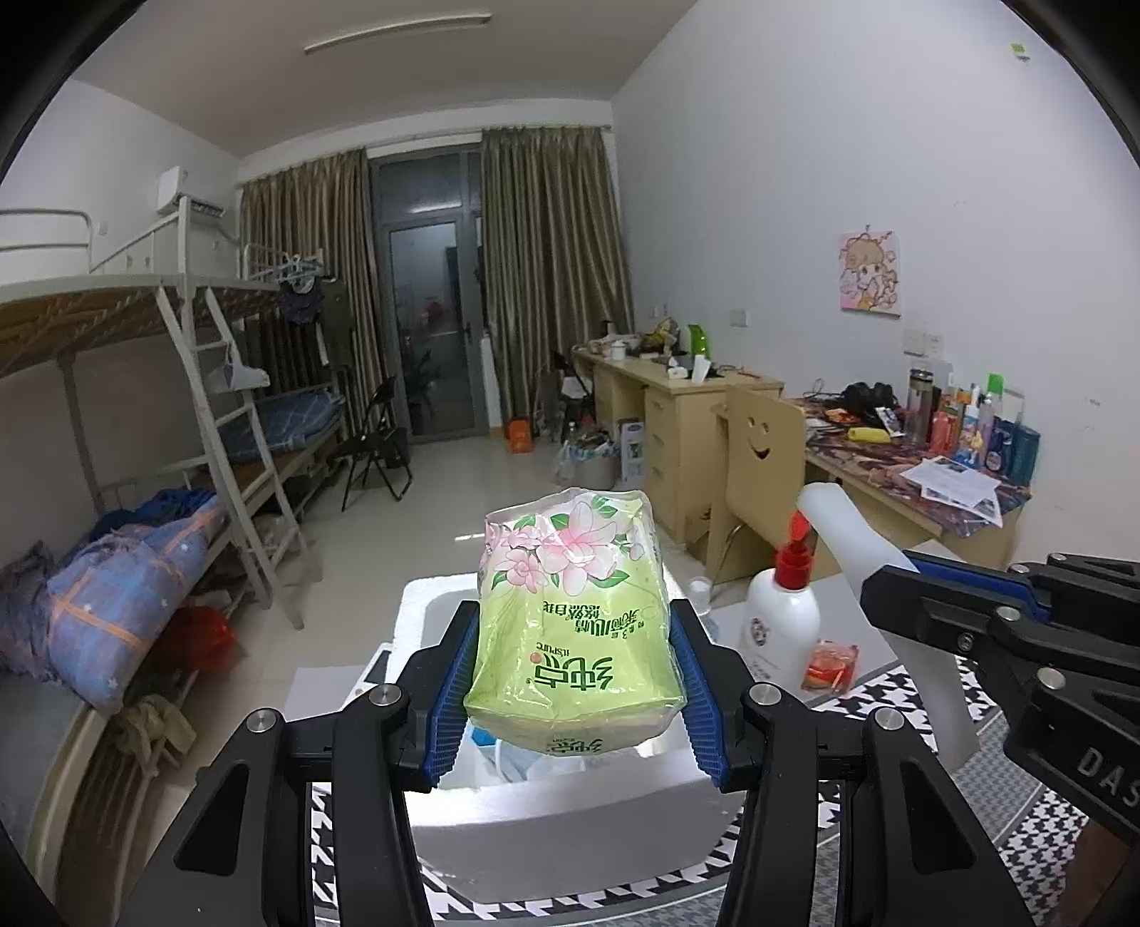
Of the green flowery tissue pack at (573, 628) and the white foam box at (570, 819), the one farther from the camera is the white foam box.
The white foam box at (570, 819) and the green flowery tissue pack at (573, 628) sit about 9.9 cm from each other.
Width-wise, the green flowery tissue pack at (573, 628) comes in at 5.0 cm.
